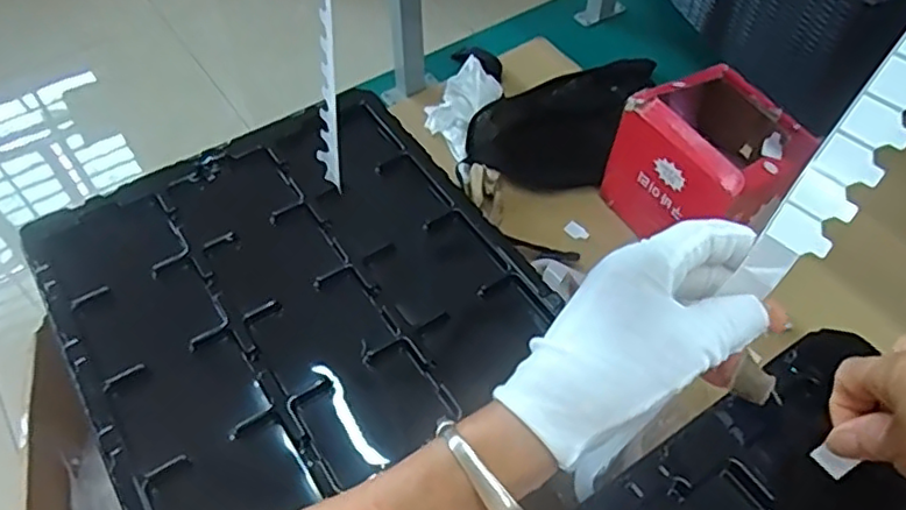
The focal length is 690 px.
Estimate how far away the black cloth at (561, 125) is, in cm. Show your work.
Edge pixels: (466, 136), (653, 85)
Actual size ≈ 24.2 cm
Size in pixels = √((653 - 466)² + (136 - 85)²) = 194 px
Depth = focal length × actual size / size in pixels = 690 × 24.2 / 194 = 86.1 cm
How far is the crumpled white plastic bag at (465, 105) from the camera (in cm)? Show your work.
Edge pixels: (479, 58), (425, 128)
Actual size ≈ 10.8 cm
Size in pixels = √((479 - 425)² + (128 - 58)²) = 88 px
Depth = focal length × actual size / size in pixels = 690 × 10.8 / 88 = 84.7 cm
